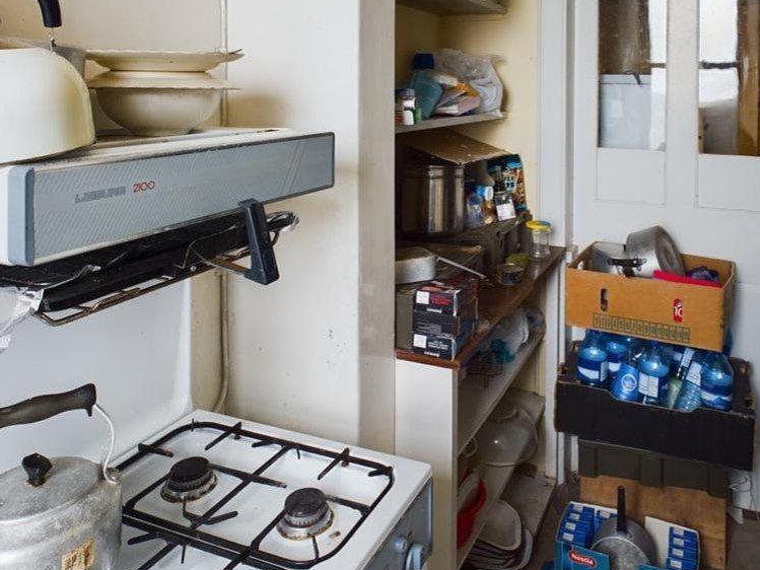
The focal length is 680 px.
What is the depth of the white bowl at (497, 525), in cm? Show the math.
Endpoints: (501, 500), (501, 551)
Actual size ≈ 16.4 cm
Size in the image = 551 - 500 = 51 px
Distance = focal length · actual size / size in the image = 680 · 16.4 / 51 = 218.7 cm
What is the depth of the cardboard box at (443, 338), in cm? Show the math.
Endpoints: (411, 336), (475, 331)
Actual size ≈ 14.2 cm
Size in the image = √((475 - 411)² + (336 - 331)²) = 64 px
Distance = focal length · actual size / size in the image = 680 · 14.2 / 64 = 150.9 cm
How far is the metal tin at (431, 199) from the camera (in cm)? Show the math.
Endpoints: (430, 162), (430, 236)
Actual size ≈ 21.3 cm
Size in the image = 236 - 162 = 74 px
Distance = focal length · actual size / size in the image = 680 · 21.3 / 74 = 195.7 cm
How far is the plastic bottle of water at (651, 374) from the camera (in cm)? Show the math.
Endpoints: (652, 350), (652, 404)
Actual size ≈ 15.9 cm
Size in the image = 404 - 350 = 54 px
Distance = focal length · actual size / size in the image = 680 · 15.9 / 54 = 200.2 cm
